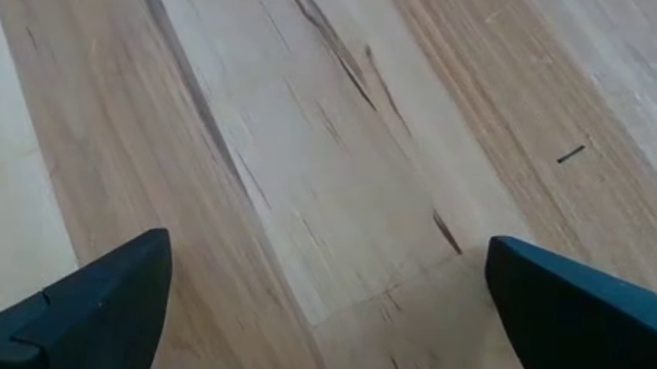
(1) Guess how far the spot at (435, 165) is from the lens. I need it in centimeters.
Solution: approx. 12.4 centimetres
(2) Estimate how far the spot at (107, 138) lies from the spot at (71, 74) in the physical scene. I need it in centimeters.
Solution: approx. 2.3 centimetres
(3) Using depth, how far is the spot at (280, 235) from the spot at (30, 175) in centimeters?
Solution: approx. 6.9 centimetres
(4) how far away is the spot at (323, 238) from the spot at (435, 165)
I need it in centimeters.
Solution: approx. 3.2 centimetres
